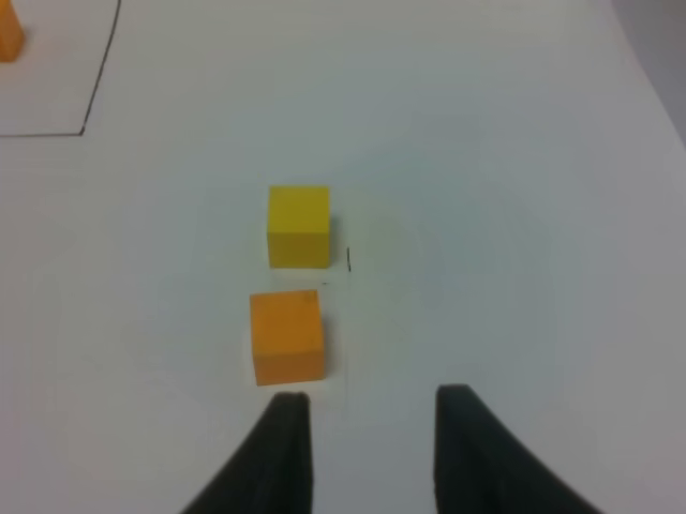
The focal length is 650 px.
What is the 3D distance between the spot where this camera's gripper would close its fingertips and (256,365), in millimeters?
245

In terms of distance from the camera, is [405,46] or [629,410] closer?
[629,410]

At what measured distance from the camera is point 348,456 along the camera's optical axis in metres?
0.35

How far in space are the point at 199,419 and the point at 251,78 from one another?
0.979 feet

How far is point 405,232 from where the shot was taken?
1.475 feet

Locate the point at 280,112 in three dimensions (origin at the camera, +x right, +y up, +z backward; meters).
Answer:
(-0.051, 0.115, -0.517)

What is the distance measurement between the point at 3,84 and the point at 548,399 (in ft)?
1.52

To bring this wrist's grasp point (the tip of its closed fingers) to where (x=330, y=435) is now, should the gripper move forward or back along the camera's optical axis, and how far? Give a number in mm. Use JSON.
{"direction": "forward", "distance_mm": 237}

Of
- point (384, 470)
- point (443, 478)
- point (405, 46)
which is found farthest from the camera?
point (405, 46)

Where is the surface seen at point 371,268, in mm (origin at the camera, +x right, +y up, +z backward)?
(17, -7, -429)

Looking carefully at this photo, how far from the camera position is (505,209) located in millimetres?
468

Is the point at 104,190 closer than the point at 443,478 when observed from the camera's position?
No

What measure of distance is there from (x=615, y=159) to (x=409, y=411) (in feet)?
0.90

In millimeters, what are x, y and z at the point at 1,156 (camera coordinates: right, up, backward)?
(-245, 72, -470)

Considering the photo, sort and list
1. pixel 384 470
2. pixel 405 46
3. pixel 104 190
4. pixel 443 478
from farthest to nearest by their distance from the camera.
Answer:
1. pixel 405 46
2. pixel 104 190
3. pixel 384 470
4. pixel 443 478

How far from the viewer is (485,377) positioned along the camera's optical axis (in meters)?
0.38

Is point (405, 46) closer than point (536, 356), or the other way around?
point (536, 356)

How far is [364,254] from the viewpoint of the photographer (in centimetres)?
43.6

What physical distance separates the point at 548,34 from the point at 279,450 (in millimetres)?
595

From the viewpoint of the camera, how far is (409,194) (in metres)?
0.47

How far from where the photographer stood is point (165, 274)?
0.42m

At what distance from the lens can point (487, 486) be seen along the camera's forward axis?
84 millimetres

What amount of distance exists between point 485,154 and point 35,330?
334 millimetres

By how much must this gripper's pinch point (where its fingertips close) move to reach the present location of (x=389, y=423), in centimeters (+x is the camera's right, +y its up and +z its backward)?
(2.2, -6.2, -24.3)

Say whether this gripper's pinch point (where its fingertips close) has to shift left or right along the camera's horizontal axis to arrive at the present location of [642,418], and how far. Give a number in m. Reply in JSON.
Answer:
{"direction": "right", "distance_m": 0.166}

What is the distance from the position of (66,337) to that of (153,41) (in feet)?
0.96

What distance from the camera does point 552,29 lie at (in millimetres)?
610
